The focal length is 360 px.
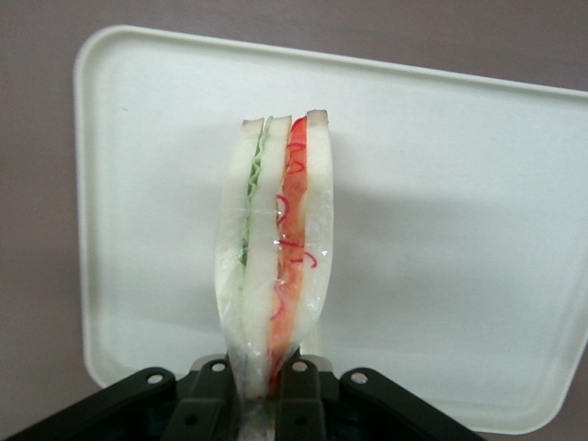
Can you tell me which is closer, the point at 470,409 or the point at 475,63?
the point at 475,63

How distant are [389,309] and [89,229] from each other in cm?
22.8

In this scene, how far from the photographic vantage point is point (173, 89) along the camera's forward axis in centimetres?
23.0

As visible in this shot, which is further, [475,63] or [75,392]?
[75,392]

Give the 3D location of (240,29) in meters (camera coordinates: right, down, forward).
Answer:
(-0.035, -0.123, 0.223)

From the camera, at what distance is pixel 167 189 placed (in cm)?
24.8

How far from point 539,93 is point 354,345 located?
220 mm

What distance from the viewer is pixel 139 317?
27.4 centimetres

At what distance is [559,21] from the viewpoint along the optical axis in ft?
0.729

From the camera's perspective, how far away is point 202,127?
0.237 metres

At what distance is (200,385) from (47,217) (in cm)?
21.7

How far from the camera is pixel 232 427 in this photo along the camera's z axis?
11.2cm

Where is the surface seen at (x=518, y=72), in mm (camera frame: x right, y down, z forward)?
(144, -99, 229)

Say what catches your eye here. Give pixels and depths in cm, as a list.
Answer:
- sandwich (274, 239): 13.9 cm
- tray (459, 231): 25.7 cm

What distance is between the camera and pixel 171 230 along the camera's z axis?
10.06 inches

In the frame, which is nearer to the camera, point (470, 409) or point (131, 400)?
point (131, 400)

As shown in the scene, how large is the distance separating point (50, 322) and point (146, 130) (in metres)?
0.171

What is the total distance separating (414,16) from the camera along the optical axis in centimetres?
22.1
